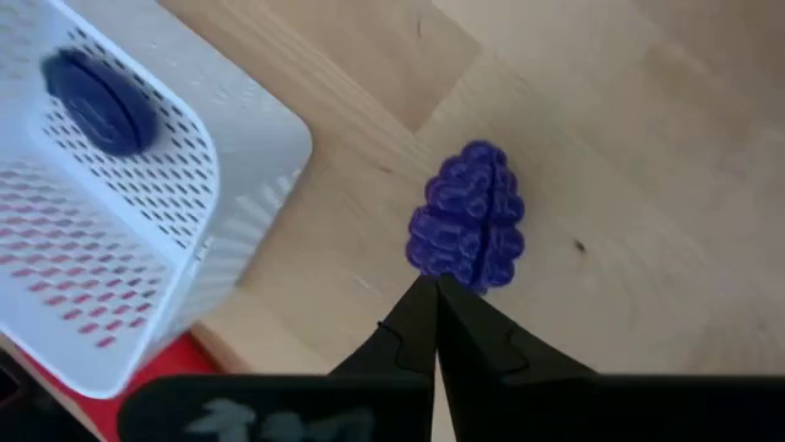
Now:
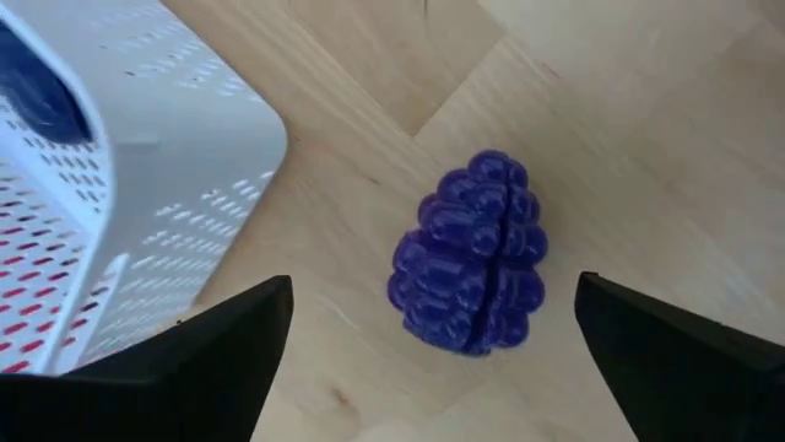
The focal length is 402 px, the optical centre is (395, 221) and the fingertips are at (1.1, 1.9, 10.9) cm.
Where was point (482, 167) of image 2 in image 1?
[472, 153]
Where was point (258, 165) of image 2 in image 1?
[292, 163]
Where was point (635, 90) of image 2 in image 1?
[583, 88]
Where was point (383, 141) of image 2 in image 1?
[391, 138]
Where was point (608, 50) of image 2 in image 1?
[562, 61]
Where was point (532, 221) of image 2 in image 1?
[512, 191]
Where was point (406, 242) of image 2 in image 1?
[419, 214]
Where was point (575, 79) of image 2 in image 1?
[540, 83]
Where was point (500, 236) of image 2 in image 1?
[488, 203]
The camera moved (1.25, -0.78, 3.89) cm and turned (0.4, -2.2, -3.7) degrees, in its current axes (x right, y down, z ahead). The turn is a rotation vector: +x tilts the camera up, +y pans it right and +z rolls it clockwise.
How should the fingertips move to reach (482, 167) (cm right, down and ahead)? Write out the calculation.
Same point in image 1: (472, 153)
Lens distortion: small
With the camera's turn undone = (472, 153) rotated by (-0.4, 2.2, 3.7) degrees = (492, 161)
Parallax in x = 492 - 482 = 10 px
Pixels from centre = 492 - 395 = 97 px
Depth = (focal length · move right - pixels from centre · move ahead) / parallax = (402 · 1.25 - 97 · 3.89) / 10 = (502.5 - 377.33) / 10 = 125.17 / 10 = 12.5 cm
Right of the camera = (x - centre x) · depth / focal length = (482 - 395) · 12.5 / 402 = 2.7 cm
Down from the camera = (y - centre y) · depth / focal length = (167 - 221) · 12.5 / 402 = -1.7 cm
Offset = (right, down, depth) - fingertips = (2.7, -1.7, 12.5) - (1.1, 1.9, 10.9) = (1.6, -3.6, 1.6) cm
Between the fingers? no
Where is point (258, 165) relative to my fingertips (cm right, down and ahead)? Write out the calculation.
Same point in image 1: (292, 163)
Lens distortion: small
With the camera's turn undone = (292, 163) rotated by (-0.4, 2.2, 3.7) degrees = (312, 160)
Parallax in x = 312 - 258 = 54 px
Pixels from centre = 312 - 395 = -83 px
Depth = (focal length · move right - pixels from centre · move ahead) / parallax = (402 · 1.25 - (-83) · 3.89) / 54 = (502.5 - (-322.87)) / 54 = 825.37 / 54 = 15.3 cm
Right of the camera = (x - centre x) · depth / focal length = (258 - 395) · 15.3 / 402 = -5.2 cm
Down from the camera = (y - centre y) · depth / focal length = (165 - 221) · 15.3 / 402 = -2.1 cm
Offset = (right, down, depth) - fingertips = (-5.2, -2.1, 15.3) - (1.1, 1.9, 10.9) = (-6.3, -4.0, 4.4) cm
Between the fingers? no
